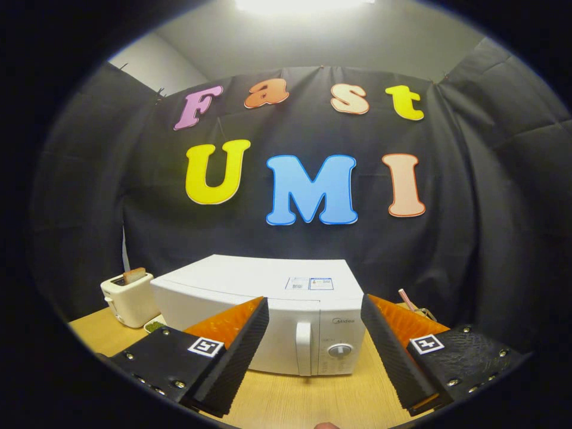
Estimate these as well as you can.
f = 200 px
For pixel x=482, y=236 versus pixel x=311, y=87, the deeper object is pixel x=311, y=87.
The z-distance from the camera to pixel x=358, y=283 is 0.66 metres.
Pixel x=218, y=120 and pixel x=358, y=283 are 1.05 metres apart.
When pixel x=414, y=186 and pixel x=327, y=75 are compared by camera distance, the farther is pixel x=327, y=75.
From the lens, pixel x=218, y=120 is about 0.82 metres away.
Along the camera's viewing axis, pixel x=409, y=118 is 0.68 metres out.
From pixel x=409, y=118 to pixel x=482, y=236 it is 0.68 metres.
